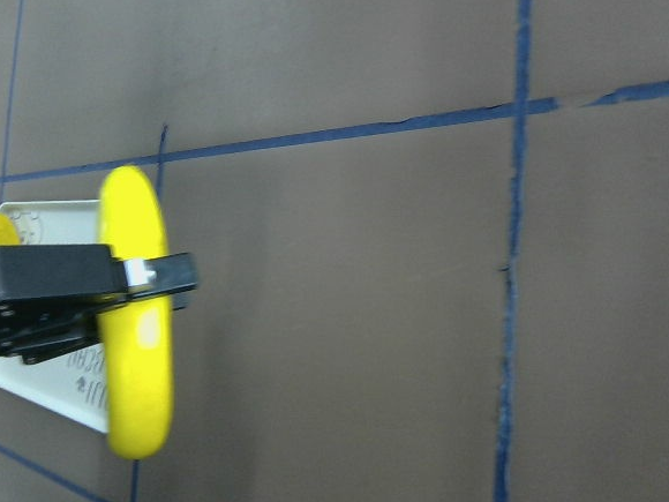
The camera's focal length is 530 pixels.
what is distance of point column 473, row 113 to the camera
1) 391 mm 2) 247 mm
1) 391 mm

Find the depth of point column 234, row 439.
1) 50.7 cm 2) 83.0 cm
1) 50.7 cm

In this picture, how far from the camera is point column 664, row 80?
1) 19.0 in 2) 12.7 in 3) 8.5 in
2) 12.7 in

